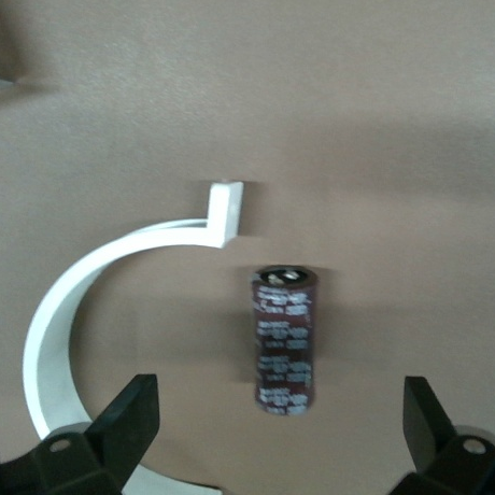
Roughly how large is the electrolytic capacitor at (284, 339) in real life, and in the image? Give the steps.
Physical size: about 6.6 cm
Opposite edges: (284, 266), (284, 414)
Size in the image = 414 - 266 = 148 px
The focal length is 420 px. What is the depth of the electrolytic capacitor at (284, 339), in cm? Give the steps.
Depth = focal length * physical size / size in the image = 420 * 6.6 / 148 = 18.7 cm
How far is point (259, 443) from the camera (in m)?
0.22
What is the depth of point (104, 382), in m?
0.21
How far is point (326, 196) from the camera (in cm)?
18.7
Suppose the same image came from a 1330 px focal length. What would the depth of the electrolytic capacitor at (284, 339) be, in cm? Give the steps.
Depth = focal length * physical size / size in the image = 1330 * 6.6 / 148 = 59.3 cm
